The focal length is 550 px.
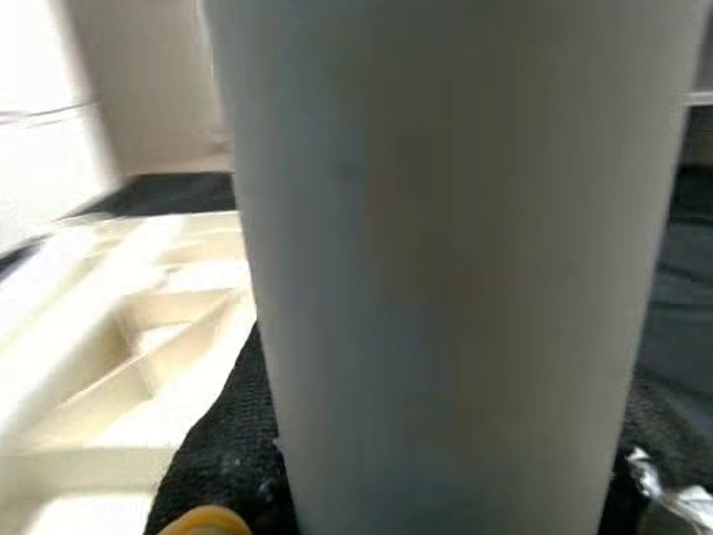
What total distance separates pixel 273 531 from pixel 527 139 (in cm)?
4.6

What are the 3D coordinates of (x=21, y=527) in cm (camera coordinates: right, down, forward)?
(-16.1, 12.5, 26.5)

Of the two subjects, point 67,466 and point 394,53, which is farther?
point 67,466

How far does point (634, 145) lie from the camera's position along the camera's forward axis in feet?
0.160

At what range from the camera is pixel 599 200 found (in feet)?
0.162

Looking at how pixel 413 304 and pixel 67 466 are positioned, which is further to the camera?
pixel 67 466

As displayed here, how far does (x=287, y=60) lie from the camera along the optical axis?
48 mm

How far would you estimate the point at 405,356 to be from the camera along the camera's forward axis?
0.054m

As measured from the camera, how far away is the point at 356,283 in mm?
52

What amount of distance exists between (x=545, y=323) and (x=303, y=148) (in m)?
0.028

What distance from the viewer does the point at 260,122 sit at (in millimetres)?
51

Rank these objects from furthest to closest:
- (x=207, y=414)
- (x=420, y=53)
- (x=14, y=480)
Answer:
(x=14, y=480) → (x=207, y=414) → (x=420, y=53)

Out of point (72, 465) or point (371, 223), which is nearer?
point (371, 223)

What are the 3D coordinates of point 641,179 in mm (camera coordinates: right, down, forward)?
(27, -8, 51)

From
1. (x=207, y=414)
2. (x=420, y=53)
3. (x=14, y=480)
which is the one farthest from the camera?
(x=14, y=480)

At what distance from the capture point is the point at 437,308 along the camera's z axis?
5.2 cm

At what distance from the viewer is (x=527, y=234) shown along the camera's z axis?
1.92 inches

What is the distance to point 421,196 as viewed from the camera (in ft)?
0.157

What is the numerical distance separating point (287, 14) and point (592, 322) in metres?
0.041

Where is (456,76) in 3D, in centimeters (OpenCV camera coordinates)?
(0.8, -1.6, 4.5)

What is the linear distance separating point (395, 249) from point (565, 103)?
19mm

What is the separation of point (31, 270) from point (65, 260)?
0.026 metres
